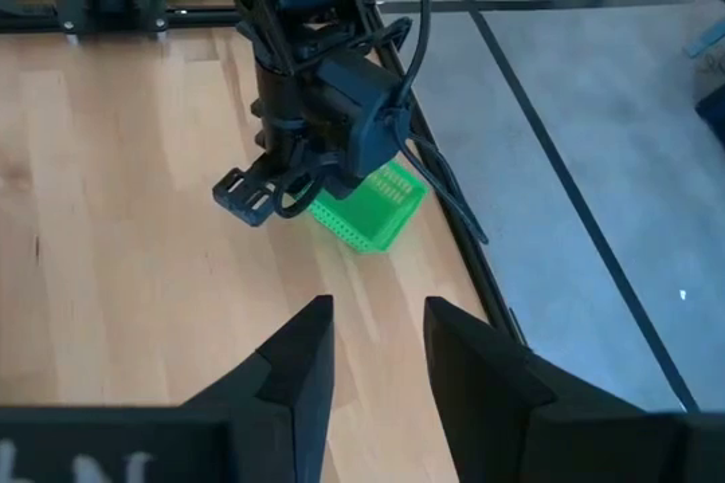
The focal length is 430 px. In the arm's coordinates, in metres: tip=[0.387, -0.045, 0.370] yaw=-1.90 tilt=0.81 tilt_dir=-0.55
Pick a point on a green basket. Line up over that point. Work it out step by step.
Green basket: pixel (367, 219)
Going straight down, the gripper lands at: (262, 403)
Error right in the image: about 0.114 m
Error up in the image: about 0.220 m
Image right, in the arm's axes = (cos(yaw), sin(yaw)) = (cos(-1.90), sin(-1.90)) = (-0.323, -0.946)
Image up, in the arm's axes = (-sin(yaw), cos(yaw)) = (0.946, -0.323)
Move = error right * image right + error up * image up = 0.114 * (-0.323, -0.946) + 0.220 * (0.946, -0.323) = (0.171, -0.179) m
Target = tip + move = (0.387, -0.045) + (0.171, -0.179) = (0.558, -0.224) m
Length of the move = sqrt(0.171^2 + (-0.179)^2) = 0.248 m
Lined up already (within 0.02 m)? 0.248 >= 0.02, so no
